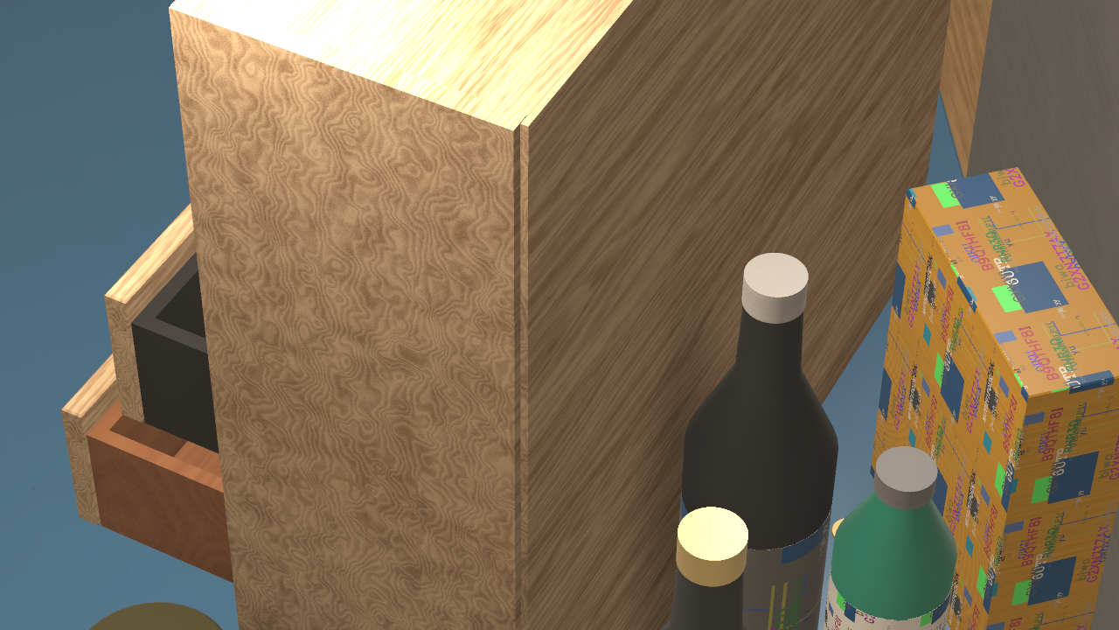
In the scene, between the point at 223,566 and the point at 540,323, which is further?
the point at 223,566

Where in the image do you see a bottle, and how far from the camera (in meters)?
[893, 552], 1.371 meters

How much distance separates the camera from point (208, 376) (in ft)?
4.299

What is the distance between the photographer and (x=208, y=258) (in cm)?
122.1

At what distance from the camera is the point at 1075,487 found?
4.648ft

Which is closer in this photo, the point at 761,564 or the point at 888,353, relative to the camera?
the point at 761,564

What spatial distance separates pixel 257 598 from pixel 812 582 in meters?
0.280

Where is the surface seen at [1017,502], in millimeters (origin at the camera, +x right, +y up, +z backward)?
(231, -95, -1411)

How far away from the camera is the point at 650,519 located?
141.3 centimetres

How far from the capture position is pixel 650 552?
1434 mm

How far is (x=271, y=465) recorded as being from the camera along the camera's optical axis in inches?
51.12

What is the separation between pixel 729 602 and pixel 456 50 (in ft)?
0.884

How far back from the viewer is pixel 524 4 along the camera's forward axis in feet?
3.712

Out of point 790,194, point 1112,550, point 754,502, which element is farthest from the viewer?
point 1112,550

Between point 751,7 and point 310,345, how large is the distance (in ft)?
0.835

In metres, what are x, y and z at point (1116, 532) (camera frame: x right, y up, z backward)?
(0.460, -0.179, -2.308)

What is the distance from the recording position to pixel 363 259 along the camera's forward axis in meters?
1.169

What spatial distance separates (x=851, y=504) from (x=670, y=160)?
0.412 meters
